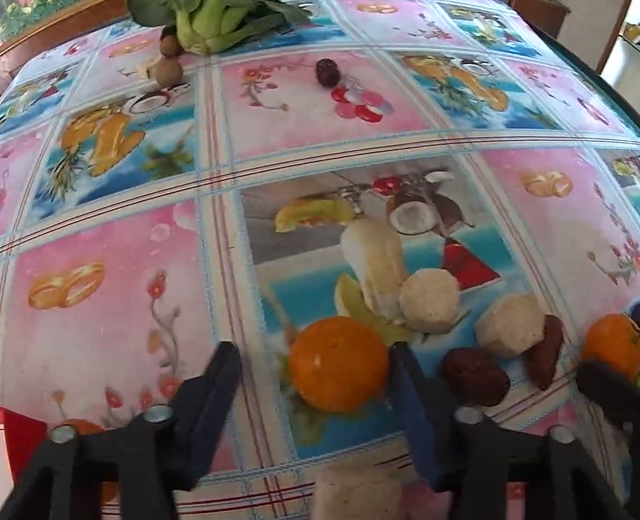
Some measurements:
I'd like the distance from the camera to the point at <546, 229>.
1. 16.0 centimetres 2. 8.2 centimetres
1
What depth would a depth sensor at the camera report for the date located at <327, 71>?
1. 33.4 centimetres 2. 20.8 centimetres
2
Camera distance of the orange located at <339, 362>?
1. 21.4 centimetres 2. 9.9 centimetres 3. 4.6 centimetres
2
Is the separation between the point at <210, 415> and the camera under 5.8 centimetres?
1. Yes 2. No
2
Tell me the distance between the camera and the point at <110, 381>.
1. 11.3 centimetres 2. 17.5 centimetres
1
